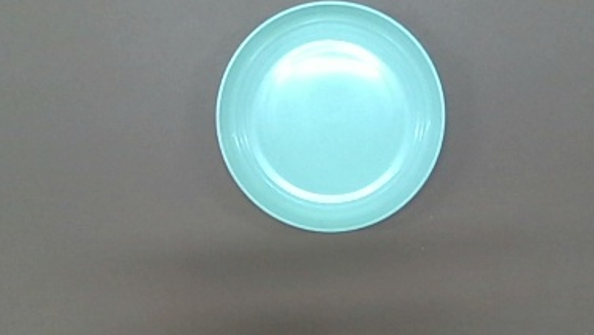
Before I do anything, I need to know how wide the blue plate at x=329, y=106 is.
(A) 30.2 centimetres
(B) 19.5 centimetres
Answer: (B) 19.5 centimetres
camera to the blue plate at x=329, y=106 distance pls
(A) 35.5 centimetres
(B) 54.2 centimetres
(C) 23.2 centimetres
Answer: (B) 54.2 centimetres
